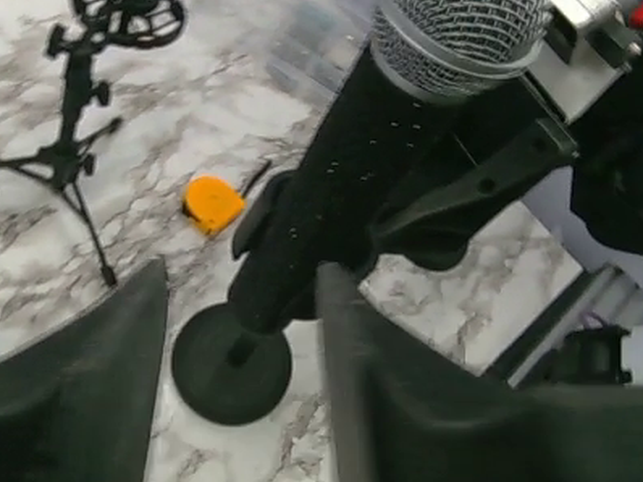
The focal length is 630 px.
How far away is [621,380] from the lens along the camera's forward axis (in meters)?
0.571

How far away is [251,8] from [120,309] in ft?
2.728

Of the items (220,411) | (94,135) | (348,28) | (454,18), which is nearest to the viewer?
(454,18)

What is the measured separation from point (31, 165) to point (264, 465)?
0.357 meters

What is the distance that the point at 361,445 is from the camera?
0.073 m

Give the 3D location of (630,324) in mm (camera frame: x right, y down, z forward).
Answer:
(396, 106, 852)

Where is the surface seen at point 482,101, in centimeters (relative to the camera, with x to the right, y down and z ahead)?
(8.8, -7.7, 35.2)

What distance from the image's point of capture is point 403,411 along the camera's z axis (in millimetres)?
67

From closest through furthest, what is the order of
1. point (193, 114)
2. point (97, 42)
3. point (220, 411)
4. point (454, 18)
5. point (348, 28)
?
point (454, 18) < point (97, 42) < point (220, 411) < point (193, 114) < point (348, 28)

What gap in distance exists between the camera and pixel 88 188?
2.014 ft

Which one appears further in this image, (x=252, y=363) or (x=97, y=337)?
(x=252, y=363)

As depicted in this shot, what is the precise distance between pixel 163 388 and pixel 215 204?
0.634 ft

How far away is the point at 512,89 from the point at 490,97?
0.014 metres

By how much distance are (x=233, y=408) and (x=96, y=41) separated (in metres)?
0.327

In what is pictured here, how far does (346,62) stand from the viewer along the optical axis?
88.4 cm

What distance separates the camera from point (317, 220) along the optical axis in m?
0.259

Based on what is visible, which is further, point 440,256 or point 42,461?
point 440,256

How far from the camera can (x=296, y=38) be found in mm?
862

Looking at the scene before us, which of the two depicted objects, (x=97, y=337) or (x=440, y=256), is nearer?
(x=97, y=337)

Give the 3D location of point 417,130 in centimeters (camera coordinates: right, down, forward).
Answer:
(3.1, -3.6, 20.9)

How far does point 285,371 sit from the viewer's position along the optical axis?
596 millimetres

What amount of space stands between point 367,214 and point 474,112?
13.6 cm

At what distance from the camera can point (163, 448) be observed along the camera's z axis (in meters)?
0.525
